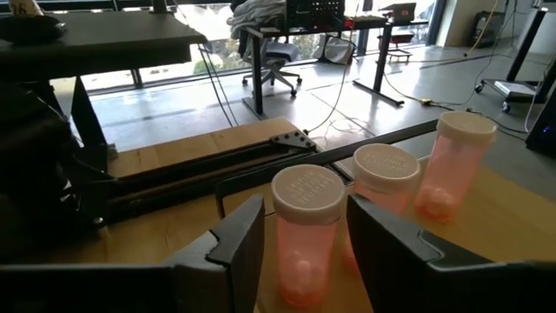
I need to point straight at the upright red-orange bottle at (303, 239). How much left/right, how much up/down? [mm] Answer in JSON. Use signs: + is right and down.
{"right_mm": -3, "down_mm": 8}
